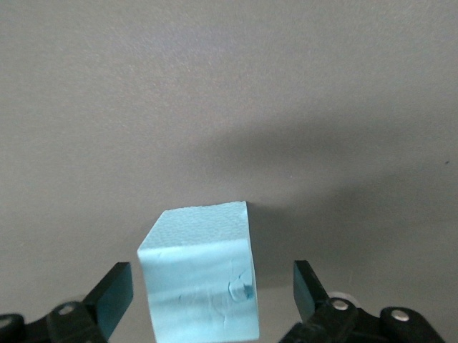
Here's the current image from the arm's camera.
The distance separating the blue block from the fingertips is 3.9 cm.
